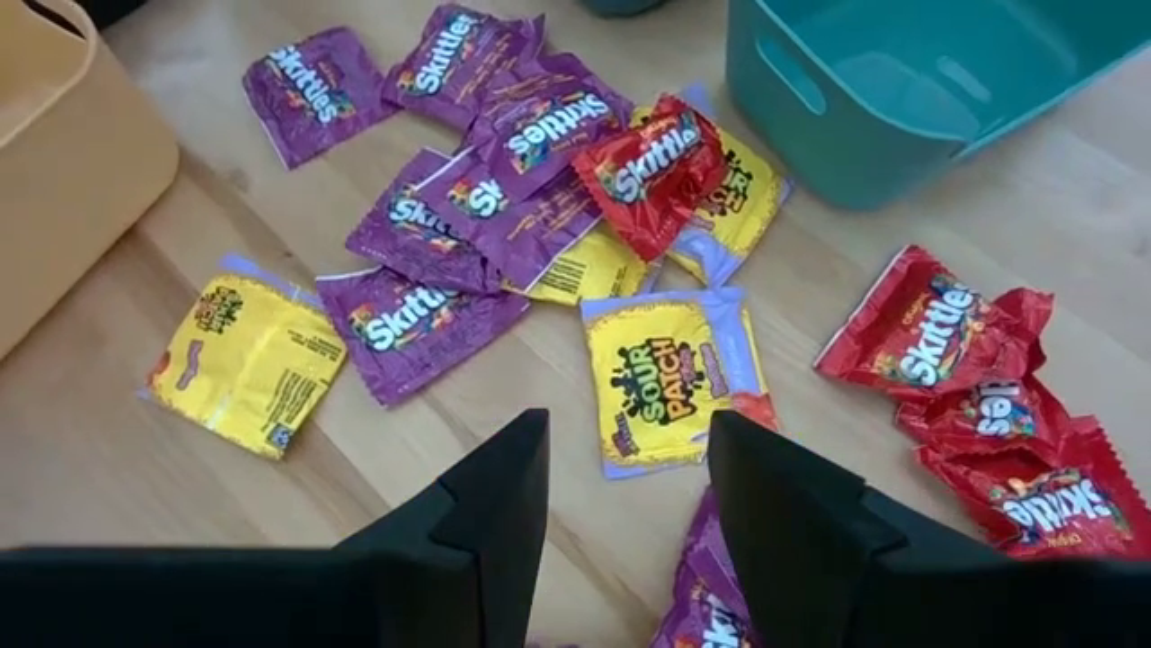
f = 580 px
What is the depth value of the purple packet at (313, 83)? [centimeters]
33 cm
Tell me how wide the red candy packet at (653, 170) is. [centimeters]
7 cm
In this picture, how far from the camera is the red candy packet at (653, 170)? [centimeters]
26 cm
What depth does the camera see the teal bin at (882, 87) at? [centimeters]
32 cm
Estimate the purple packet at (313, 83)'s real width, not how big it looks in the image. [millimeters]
71 mm
